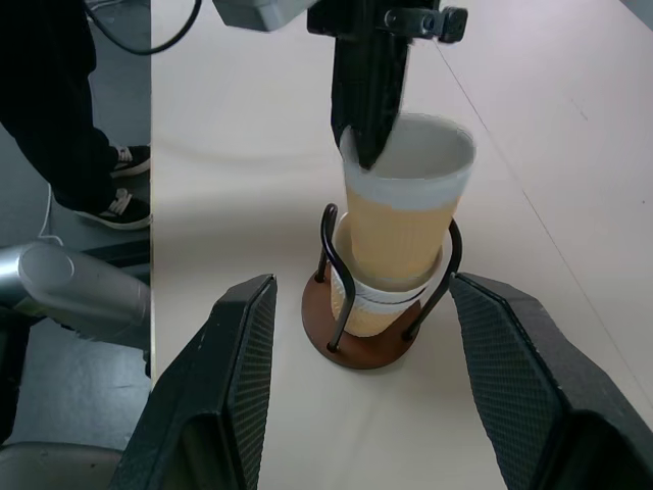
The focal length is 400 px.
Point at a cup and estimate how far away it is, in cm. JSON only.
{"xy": [402, 201], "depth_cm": 18.4}
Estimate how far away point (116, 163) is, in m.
1.22
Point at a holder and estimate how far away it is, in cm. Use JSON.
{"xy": [359, 352], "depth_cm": 32.4}
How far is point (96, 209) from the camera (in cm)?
113.0
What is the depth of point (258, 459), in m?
0.08
